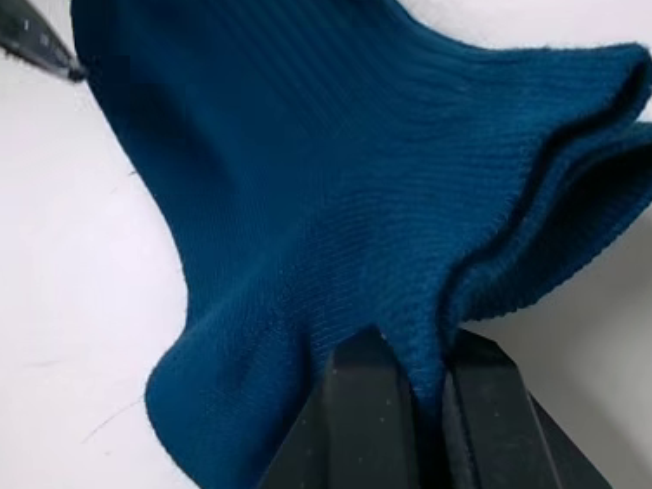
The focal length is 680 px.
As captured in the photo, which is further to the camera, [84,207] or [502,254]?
[84,207]

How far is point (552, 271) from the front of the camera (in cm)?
10.0

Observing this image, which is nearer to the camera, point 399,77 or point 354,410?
point 354,410

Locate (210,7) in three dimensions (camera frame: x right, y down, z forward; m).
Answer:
(-0.031, -0.063, 0.185)

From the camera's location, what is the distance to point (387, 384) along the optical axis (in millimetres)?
72

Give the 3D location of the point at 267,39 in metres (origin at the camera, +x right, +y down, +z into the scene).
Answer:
(-0.014, -0.050, 0.171)

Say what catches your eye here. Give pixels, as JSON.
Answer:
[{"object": "doubled cuff", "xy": [562, 233]}]

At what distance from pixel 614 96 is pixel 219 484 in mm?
86

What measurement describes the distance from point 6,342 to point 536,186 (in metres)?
0.15

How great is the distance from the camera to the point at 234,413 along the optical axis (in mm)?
113

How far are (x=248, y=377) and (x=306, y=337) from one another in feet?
0.04

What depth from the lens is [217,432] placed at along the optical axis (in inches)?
4.49

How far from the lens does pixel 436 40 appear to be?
14.0 cm

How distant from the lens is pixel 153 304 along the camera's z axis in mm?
171

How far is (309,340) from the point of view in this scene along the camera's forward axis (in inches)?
4.36

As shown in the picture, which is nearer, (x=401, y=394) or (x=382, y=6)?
(x=401, y=394)

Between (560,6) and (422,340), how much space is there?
0.377ft

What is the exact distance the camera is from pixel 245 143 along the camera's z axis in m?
0.16
